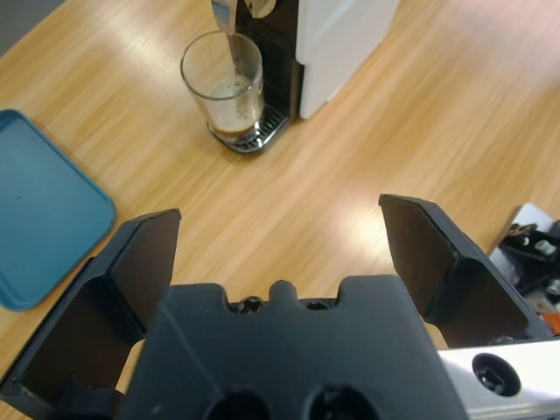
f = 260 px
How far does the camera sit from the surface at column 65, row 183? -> 317 millimeters
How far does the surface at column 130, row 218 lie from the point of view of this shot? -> 312 millimeters
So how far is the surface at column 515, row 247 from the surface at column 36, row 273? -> 548 millimeters
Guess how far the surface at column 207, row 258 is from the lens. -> 304 millimeters
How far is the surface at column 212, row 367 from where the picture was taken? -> 45 millimeters
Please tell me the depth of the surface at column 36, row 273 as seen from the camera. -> 297 millimeters
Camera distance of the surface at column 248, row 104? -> 248 millimeters
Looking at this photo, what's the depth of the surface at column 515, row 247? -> 285 millimeters
